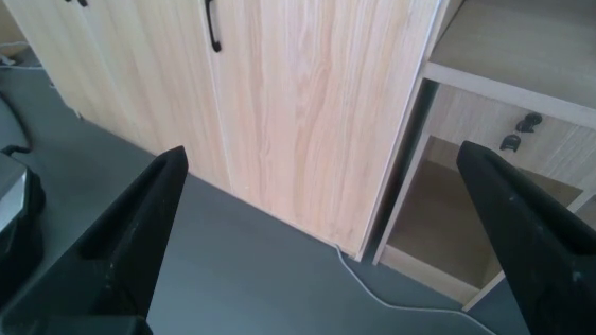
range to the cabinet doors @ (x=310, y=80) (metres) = 0.667
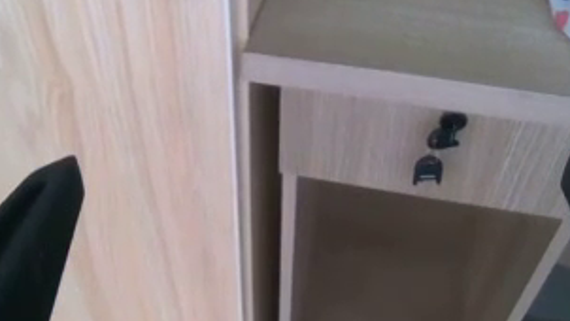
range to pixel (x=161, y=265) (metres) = 0.714
